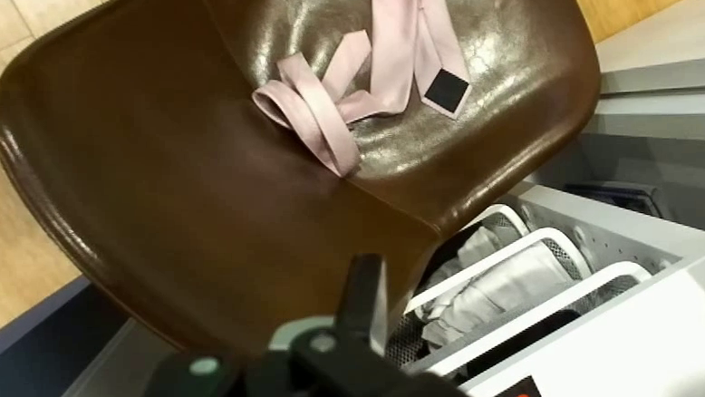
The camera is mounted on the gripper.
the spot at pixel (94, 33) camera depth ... 64.8 cm
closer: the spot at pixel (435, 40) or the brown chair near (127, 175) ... the brown chair near (127, 175)
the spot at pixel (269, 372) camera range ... 11.9 cm
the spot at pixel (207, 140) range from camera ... 69.8 cm
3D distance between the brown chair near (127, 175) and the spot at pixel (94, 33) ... 15.9 cm
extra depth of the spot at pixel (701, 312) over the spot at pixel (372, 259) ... 36.4 cm
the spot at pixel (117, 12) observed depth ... 69.5 cm
